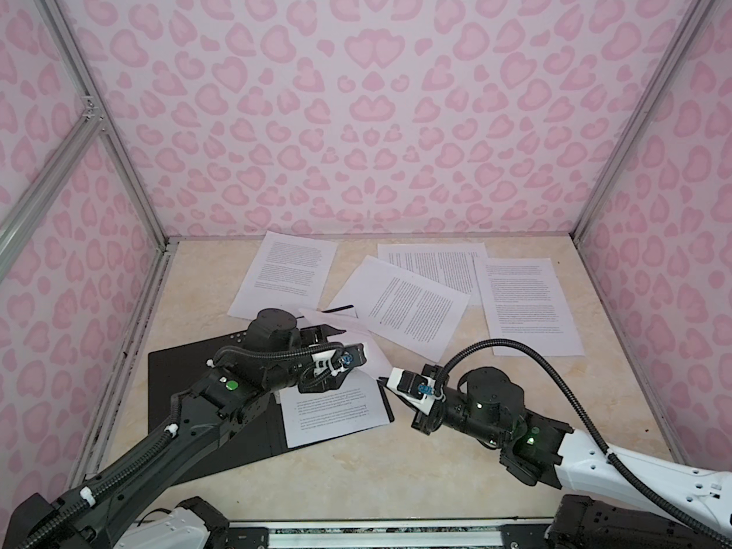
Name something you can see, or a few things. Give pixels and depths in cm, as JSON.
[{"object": "printed sheet", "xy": [465, 263], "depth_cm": 117.5}]
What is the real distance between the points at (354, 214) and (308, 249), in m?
0.161
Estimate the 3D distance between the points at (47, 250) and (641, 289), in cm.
128.6
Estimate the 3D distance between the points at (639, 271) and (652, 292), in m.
0.065
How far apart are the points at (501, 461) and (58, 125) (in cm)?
98.7
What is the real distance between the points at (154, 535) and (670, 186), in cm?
113.6
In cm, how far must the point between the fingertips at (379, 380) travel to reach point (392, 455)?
21.9
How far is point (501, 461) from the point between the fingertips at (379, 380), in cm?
22.0
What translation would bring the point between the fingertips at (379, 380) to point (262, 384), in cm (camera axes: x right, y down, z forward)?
-17.0, -2.8, -13.8
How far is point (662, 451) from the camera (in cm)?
86.6
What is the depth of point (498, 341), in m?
0.568
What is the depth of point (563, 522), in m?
0.660
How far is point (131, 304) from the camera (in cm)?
113.1
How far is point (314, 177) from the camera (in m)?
1.119
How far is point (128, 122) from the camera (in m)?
0.995
